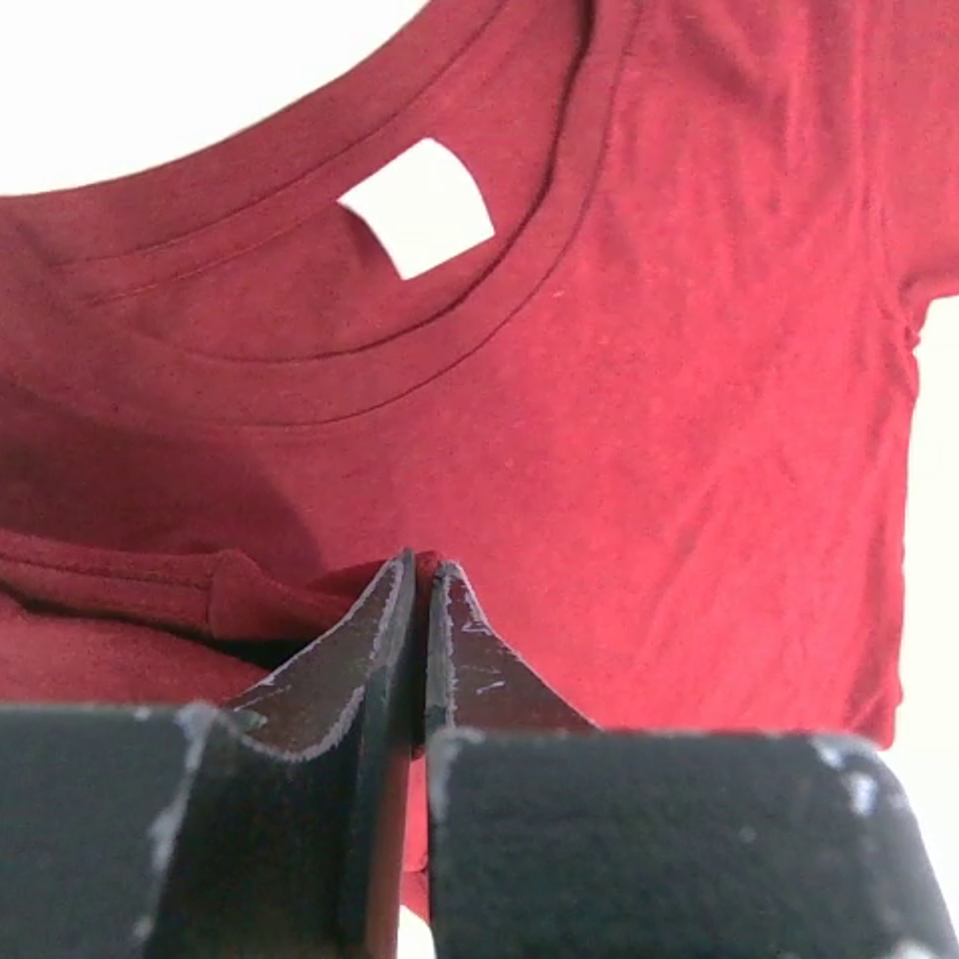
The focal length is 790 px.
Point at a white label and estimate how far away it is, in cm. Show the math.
Position in the image: (424, 208)
Edge pixels: (389, 165), (453, 256)
Apparent size = sqrt((453 - 389)^2 + (256 - 165)^2) = 111 px
Physical size ≈ 3.3 cm
Depth = focal length * physical size / apparent size = 790 * 3.3 / 111 = 23.5 cm
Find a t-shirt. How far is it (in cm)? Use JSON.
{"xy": [152, 430], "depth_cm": 20.2}
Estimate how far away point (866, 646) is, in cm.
57.1
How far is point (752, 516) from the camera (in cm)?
39.8
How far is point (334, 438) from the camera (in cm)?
23.6
